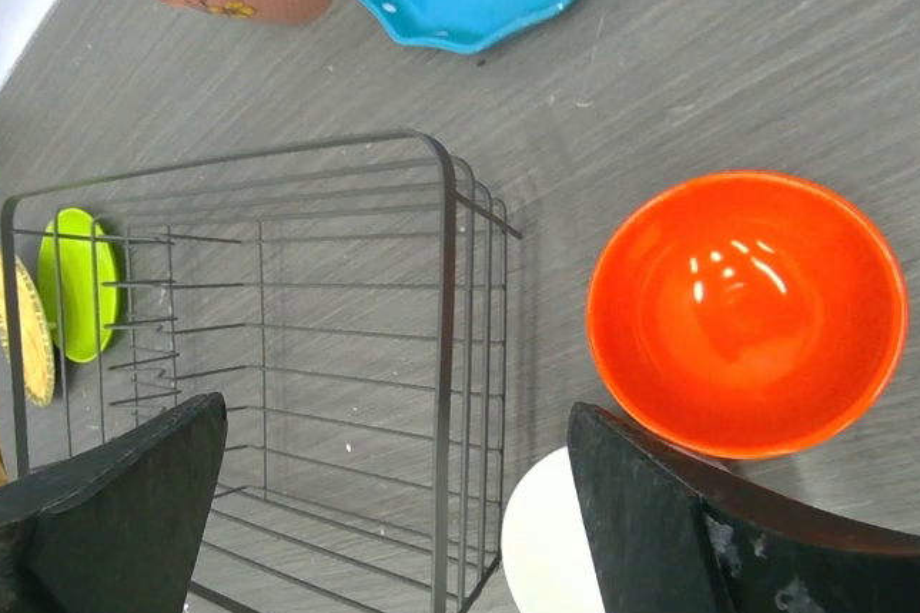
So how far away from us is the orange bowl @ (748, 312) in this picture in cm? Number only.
26.1
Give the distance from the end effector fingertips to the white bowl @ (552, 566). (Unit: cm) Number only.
19.2
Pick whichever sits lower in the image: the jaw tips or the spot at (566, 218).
the jaw tips
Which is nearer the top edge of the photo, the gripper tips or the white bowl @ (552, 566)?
the gripper tips
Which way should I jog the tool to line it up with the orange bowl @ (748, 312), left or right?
right
